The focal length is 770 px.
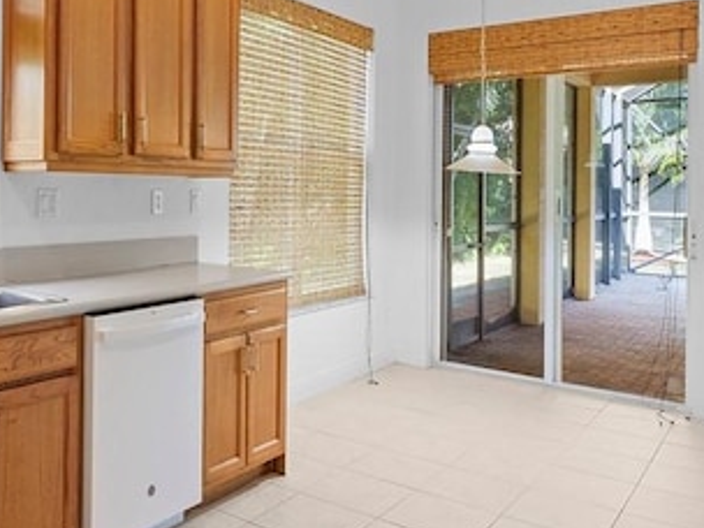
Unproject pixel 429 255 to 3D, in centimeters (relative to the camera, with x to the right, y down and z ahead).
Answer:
(51, -7, 561)

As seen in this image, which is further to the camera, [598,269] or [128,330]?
[598,269]

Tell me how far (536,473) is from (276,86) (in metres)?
2.38

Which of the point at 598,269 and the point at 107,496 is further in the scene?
the point at 598,269

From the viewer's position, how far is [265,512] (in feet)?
10.5

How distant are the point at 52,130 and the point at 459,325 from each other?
12.7 ft

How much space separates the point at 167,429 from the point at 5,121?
51.2 inches

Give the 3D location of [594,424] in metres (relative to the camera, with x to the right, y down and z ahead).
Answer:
(1.28, 0.86, 4.68)

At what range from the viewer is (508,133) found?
5.72m

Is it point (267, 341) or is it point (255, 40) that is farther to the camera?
point (255, 40)

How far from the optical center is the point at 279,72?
4.37 m

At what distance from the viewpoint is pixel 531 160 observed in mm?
5738

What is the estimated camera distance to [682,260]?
5189 millimetres

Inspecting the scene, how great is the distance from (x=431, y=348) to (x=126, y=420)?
133 inches

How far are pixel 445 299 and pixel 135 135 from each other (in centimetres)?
328

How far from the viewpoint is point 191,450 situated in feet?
9.62

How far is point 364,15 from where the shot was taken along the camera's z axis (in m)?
5.16

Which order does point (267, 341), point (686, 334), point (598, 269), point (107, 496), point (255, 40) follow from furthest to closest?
point (598, 269) → point (686, 334) → point (255, 40) → point (267, 341) → point (107, 496)

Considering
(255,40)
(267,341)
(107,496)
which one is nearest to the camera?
(107,496)

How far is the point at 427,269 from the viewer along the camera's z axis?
5615mm

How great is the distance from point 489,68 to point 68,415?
3.80m

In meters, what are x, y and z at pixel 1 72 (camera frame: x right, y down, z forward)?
(-1.32, -0.72, 2.67)

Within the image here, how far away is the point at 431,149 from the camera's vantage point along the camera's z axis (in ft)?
18.3
